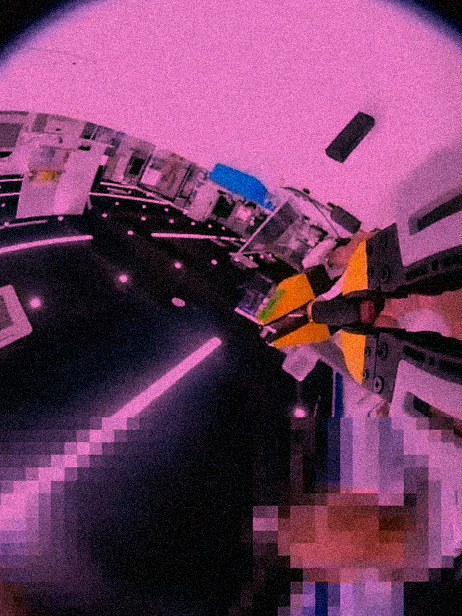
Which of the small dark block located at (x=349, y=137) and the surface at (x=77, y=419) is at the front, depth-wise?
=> the small dark block located at (x=349, y=137)
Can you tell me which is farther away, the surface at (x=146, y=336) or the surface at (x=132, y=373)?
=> the surface at (x=146, y=336)
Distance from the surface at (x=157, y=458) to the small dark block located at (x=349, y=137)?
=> 2.53 m
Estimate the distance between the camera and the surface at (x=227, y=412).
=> 2.71 m
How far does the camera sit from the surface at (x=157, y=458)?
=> 1.80 m
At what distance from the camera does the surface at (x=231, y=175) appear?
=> 0.80 m
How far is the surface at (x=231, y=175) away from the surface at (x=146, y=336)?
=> 2.72 m
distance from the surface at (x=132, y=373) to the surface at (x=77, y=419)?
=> 0.98 m
